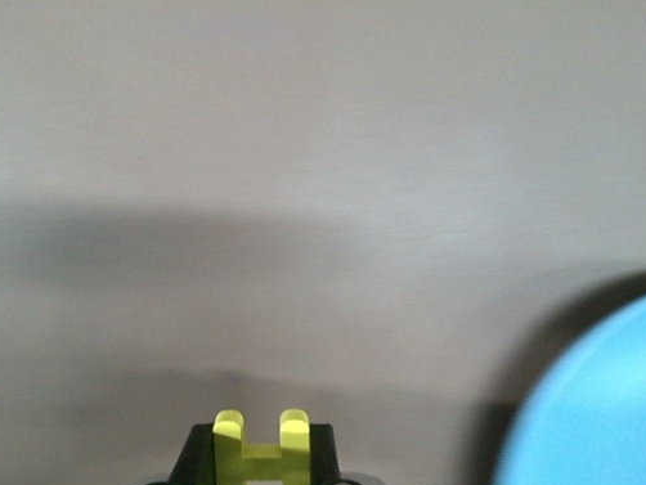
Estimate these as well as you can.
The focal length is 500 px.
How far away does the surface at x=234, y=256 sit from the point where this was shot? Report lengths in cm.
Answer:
20.7
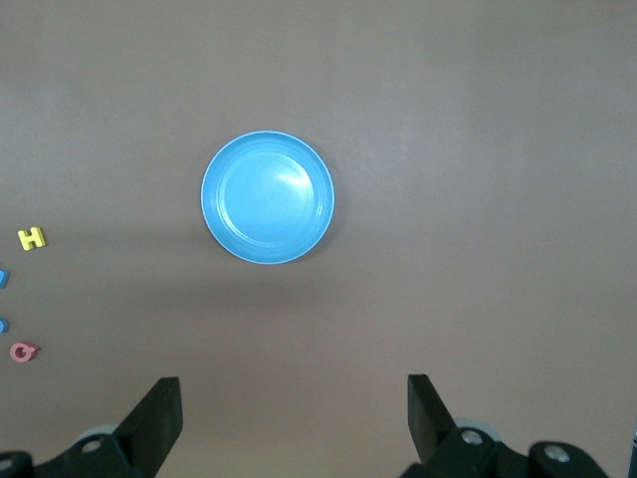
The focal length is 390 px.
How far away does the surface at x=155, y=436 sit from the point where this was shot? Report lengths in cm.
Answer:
12.5
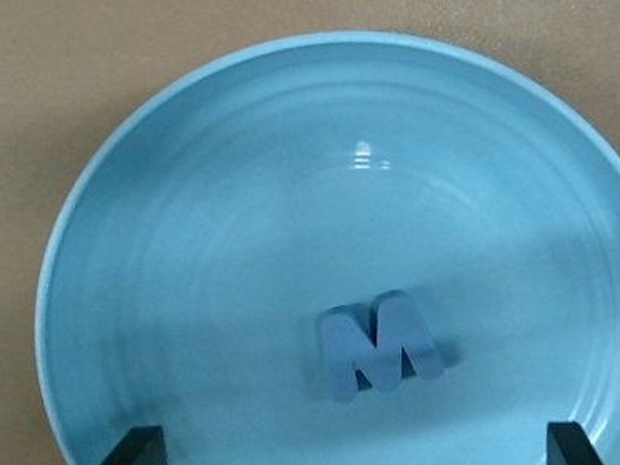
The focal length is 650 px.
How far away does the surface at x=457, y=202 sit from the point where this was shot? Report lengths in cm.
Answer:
20.2
